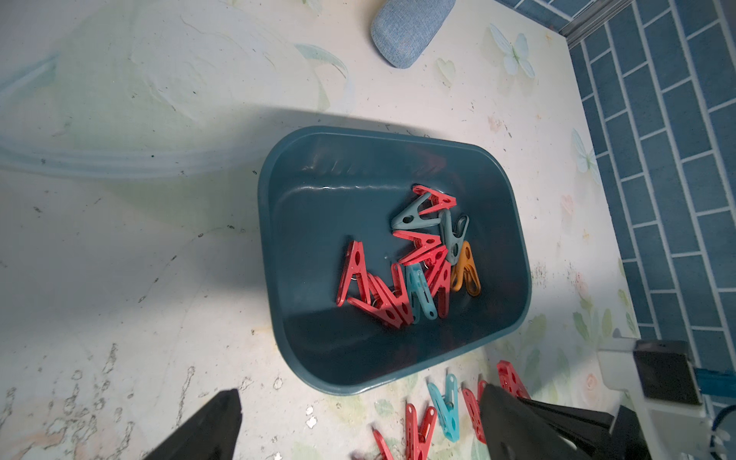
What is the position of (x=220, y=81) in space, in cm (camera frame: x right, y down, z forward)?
(-11.6, -12.7, 21.5)

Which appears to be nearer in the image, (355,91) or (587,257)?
(355,91)

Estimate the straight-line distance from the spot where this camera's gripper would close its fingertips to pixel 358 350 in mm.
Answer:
131

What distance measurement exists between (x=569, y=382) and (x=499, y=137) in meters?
0.346

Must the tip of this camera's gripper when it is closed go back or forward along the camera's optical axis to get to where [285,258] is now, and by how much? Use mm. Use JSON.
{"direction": "forward", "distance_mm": 117}

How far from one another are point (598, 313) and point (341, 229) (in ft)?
1.584

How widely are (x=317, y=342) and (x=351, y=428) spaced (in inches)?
2.97

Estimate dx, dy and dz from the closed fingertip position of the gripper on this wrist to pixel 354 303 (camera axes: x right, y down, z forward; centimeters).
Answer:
(-0.5, -0.2, 13.2)

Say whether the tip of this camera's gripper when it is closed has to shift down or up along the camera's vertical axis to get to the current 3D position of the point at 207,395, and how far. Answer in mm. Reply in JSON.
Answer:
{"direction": "down", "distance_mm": 47}

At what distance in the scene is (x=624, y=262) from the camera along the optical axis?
1.806 ft

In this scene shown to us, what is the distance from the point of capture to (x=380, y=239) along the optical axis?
0.256 meters

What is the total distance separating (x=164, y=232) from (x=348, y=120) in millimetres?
186

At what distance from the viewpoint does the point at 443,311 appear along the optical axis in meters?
0.274

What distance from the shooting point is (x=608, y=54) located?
1.726 feet

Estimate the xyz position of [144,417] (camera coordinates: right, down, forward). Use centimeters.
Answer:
(-13.7, 10.2, 16.3)

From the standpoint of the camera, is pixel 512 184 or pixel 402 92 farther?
pixel 512 184

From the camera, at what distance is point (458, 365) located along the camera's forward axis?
0.921ft

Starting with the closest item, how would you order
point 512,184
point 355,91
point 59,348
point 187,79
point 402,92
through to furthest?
point 59,348 < point 187,79 < point 355,91 < point 402,92 < point 512,184

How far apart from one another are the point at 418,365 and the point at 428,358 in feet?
0.039

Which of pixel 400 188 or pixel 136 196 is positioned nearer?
pixel 136 196

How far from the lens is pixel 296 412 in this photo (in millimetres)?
203

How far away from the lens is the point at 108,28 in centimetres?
18.6

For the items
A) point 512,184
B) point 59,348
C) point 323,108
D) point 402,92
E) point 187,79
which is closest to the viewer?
point 59,348

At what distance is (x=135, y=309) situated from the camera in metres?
0.169

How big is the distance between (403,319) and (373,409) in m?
0.078

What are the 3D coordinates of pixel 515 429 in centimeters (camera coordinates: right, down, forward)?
(4.3, 4.8, 7.2)

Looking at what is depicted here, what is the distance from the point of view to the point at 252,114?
22.2cm
